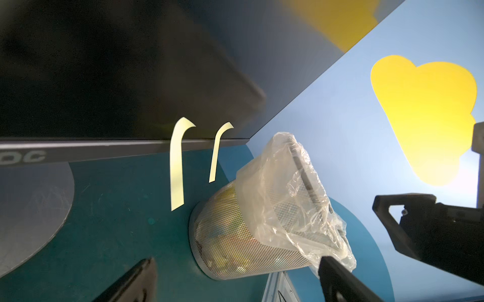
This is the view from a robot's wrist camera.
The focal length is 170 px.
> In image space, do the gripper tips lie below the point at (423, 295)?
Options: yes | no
no
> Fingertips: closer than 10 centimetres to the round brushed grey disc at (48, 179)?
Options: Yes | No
No
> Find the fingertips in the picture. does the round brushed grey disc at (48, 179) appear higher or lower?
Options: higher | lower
higher
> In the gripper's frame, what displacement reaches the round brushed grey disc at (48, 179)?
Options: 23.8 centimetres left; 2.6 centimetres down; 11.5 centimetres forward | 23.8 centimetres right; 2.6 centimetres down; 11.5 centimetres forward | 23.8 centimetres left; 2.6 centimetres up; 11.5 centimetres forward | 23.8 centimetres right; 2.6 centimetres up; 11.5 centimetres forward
23.8 centimetres left; 2.6 centimetres down; 11.5 centimetres forward
